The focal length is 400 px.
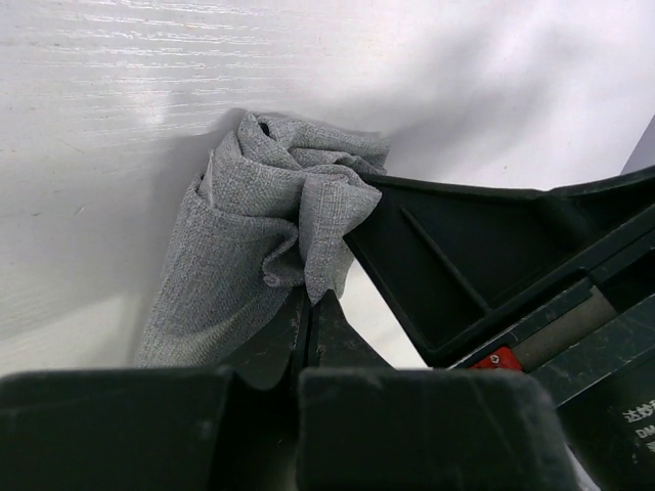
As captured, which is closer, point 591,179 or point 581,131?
point 581,131

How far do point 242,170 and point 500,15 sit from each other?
0.148 meters

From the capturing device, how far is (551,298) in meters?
0.109

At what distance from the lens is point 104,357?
0.146 m

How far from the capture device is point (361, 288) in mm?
234

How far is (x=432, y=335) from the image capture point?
12.2 centimetres

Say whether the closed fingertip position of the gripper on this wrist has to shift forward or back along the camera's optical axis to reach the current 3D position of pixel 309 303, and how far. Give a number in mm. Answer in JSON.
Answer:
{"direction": "back", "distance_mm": 27}

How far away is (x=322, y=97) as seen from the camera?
14.4cm

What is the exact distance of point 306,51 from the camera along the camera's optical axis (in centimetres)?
13.0

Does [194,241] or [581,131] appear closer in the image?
[194,241]

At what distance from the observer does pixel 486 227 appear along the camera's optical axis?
0.130 metres

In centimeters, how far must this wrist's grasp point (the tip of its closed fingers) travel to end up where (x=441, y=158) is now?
11.2

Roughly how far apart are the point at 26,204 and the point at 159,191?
3.4cm

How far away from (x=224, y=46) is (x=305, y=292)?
7.8cm

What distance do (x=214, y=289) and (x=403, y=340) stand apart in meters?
0.216

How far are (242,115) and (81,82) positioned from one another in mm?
45

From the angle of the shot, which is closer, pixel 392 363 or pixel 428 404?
pixel 428 404

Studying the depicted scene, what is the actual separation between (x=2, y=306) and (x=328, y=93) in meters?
0.122

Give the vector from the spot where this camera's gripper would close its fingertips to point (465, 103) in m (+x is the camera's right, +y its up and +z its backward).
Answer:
(0.073, 0.090, -0.050)

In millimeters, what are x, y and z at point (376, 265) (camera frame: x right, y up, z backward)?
(16, -5, -136)

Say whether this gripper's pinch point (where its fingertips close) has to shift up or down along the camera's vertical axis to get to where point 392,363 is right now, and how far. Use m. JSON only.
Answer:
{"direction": "down", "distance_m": 0.077}

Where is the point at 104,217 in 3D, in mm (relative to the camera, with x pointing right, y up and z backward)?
(-67, 10, -119)

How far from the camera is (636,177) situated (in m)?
0.114

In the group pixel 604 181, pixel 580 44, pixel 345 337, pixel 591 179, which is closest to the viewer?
pixel 345 337

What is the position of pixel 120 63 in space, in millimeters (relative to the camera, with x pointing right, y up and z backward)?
(-53, 47, -100)

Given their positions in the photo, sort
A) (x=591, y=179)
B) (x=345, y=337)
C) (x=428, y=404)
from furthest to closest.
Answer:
(x=591, y=179), (x=345, y=337), (x=428, y=404)

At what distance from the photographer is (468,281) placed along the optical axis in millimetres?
123
